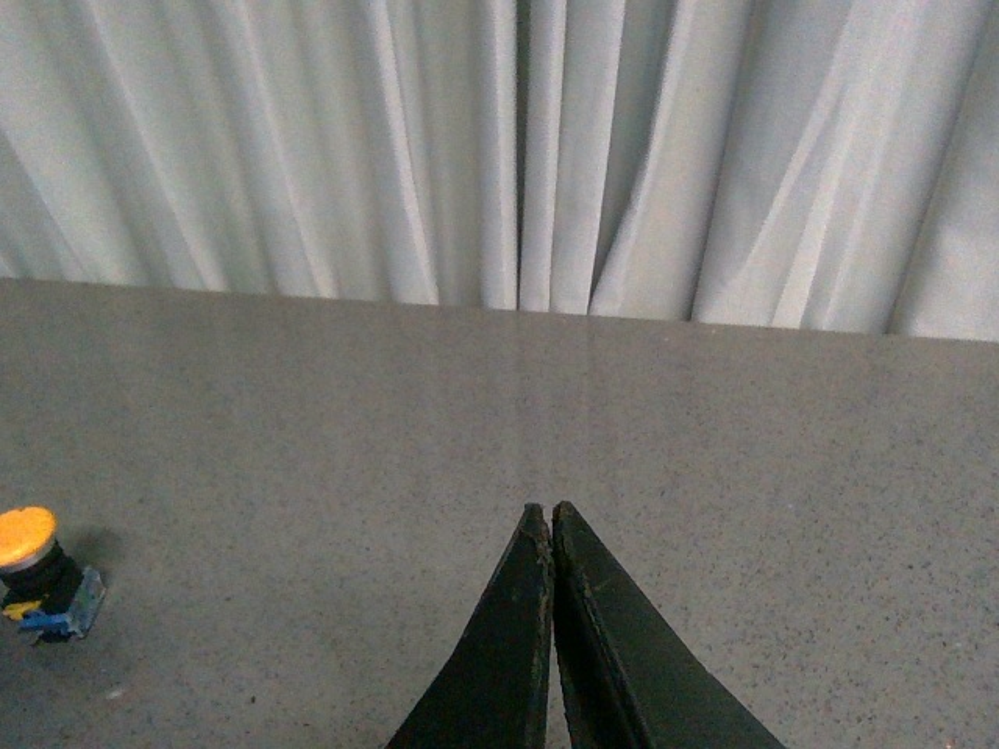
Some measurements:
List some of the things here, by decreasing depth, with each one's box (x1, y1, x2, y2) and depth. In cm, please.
- white curtain: [0, 0, 999, 340], 48.8 cm
- orange and black device: [0, 507, 106, 641], 32.1 cm

